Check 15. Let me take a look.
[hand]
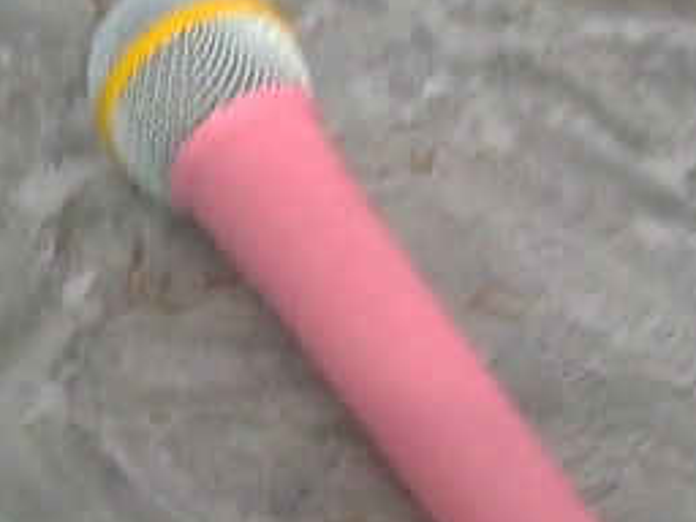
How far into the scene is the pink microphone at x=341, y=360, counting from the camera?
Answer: 21.3 cm
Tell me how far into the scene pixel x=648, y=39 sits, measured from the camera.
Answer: 30.7 cm
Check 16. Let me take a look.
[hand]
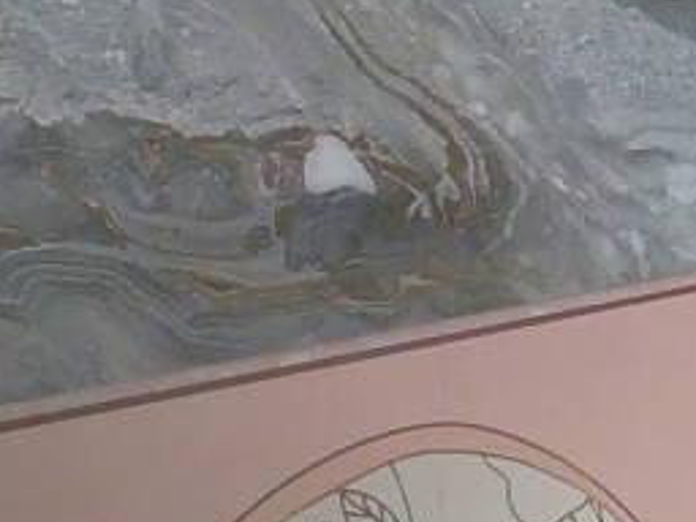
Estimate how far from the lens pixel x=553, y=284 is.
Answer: 31.5 cm
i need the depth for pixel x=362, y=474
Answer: 16.6 cm
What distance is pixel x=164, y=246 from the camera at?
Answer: 25.9 cm
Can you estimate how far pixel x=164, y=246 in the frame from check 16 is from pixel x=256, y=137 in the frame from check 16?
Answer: 4.3 cm
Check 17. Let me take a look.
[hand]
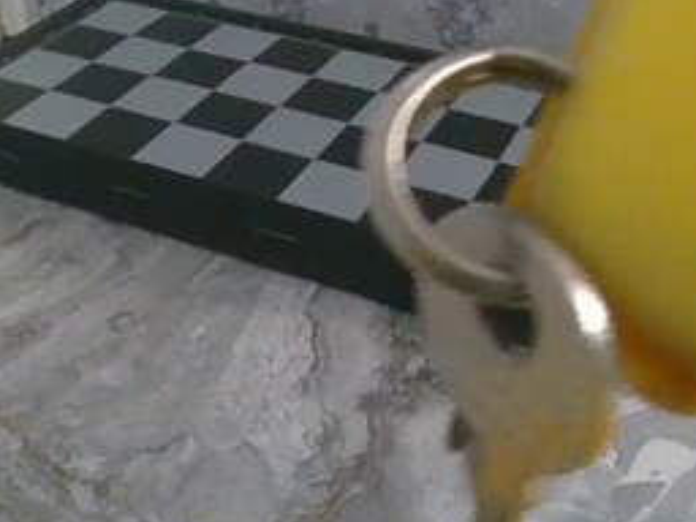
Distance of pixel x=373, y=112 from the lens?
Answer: 55.7 cm
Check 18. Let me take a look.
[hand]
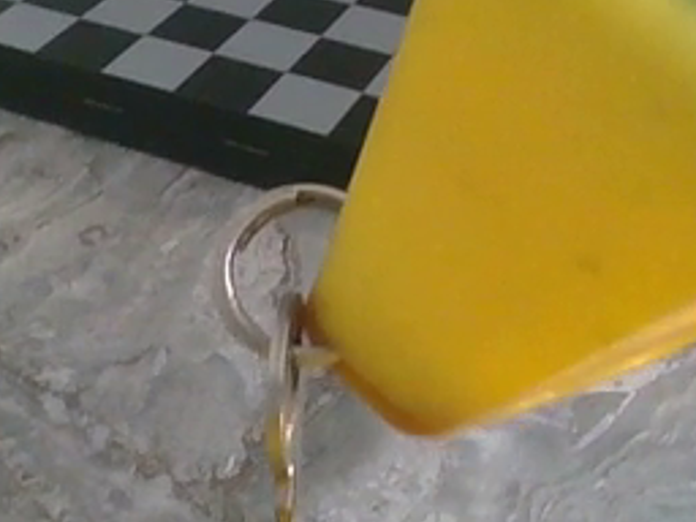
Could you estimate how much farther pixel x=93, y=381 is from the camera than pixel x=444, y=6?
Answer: 33.7 cm
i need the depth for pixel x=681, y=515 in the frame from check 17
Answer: 40.1 cm
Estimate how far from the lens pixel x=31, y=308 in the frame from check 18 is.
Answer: 43.7 cm
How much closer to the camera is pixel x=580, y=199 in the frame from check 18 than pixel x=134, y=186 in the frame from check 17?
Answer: 44.8 cm
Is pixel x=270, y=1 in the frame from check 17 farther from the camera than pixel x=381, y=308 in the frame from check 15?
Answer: yes
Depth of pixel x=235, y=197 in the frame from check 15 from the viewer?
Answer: 22.5 cm
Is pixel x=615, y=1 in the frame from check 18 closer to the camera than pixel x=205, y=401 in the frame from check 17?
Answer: yes
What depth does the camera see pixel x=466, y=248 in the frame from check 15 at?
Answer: 25.9 cm
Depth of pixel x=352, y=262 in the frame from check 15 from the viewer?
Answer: 21.6 cm
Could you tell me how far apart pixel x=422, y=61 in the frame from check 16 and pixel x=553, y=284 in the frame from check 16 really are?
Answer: 7.6 cm
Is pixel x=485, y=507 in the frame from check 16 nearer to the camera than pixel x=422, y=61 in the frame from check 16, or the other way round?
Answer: pixel x=485, y=507 in the frame from check 16
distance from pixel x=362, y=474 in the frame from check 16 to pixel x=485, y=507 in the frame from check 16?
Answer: 2.3 cm
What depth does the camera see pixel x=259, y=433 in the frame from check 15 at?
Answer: 22.7 cm
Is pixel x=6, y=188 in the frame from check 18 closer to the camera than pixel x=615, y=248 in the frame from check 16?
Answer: no
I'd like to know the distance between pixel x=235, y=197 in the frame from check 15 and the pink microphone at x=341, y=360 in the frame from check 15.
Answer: 4.2 cm
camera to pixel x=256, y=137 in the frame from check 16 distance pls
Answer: 28.3 cm
